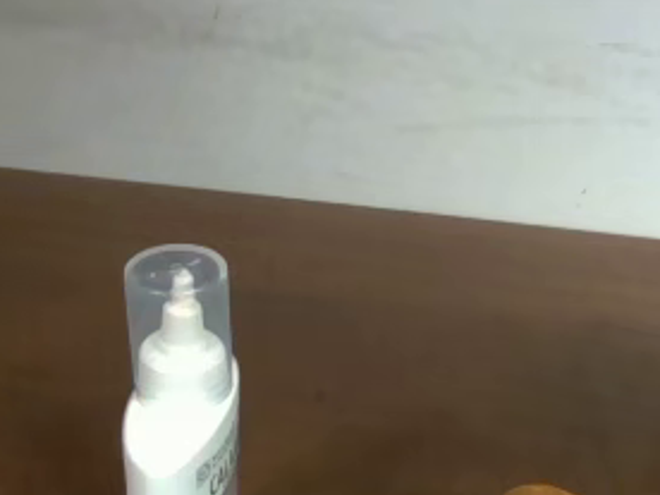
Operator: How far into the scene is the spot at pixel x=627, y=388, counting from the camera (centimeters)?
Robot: approx. 43.0 centimetres
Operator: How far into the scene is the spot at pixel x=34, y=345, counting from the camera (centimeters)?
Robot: approx. 42.6 centimetres
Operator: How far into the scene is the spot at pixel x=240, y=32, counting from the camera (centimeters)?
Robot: approx. 59.2 centimetres
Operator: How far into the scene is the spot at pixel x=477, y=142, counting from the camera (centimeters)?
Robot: approx. 60.8 centimetres
